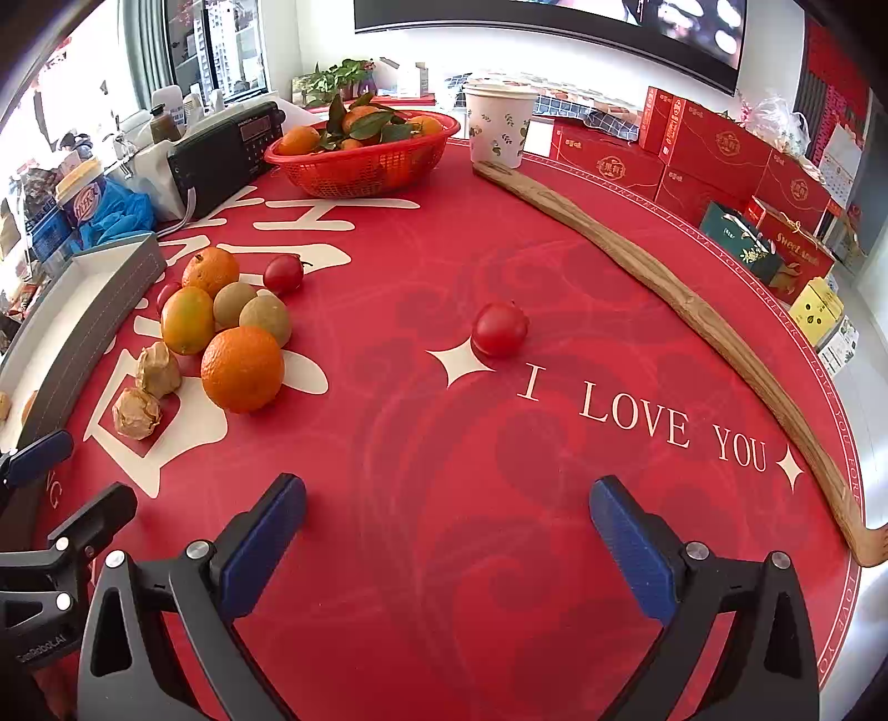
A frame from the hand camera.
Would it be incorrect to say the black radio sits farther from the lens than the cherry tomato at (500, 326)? no
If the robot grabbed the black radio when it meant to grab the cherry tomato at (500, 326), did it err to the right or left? left
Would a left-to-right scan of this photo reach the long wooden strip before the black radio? no
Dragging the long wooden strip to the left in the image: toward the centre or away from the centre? toward the centre
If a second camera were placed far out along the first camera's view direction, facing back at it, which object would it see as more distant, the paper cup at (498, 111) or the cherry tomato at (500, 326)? the cherry tomato
